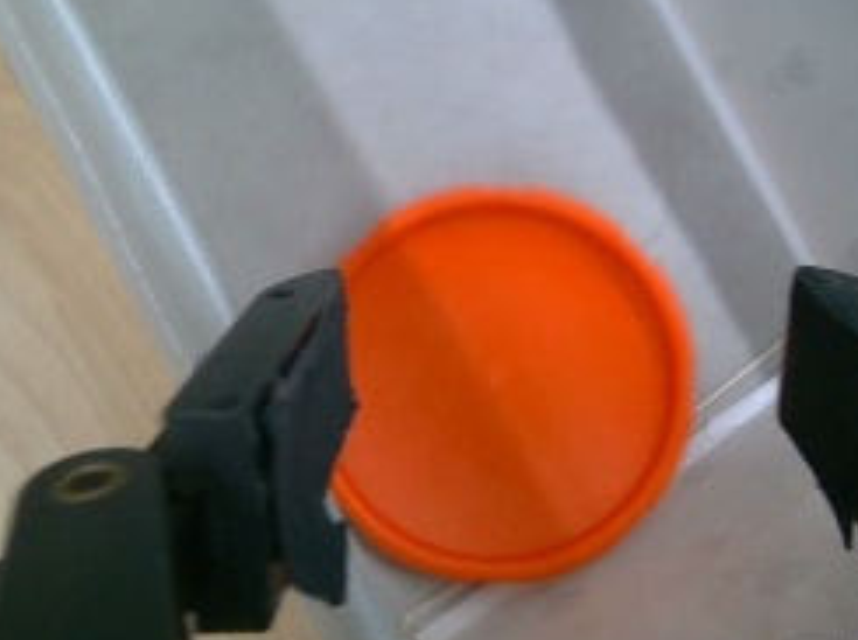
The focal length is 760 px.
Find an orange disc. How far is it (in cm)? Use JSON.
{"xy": [516, 379], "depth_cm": 31.6}
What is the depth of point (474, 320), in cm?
31.7
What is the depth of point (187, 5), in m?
0.311
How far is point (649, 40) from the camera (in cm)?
37.5
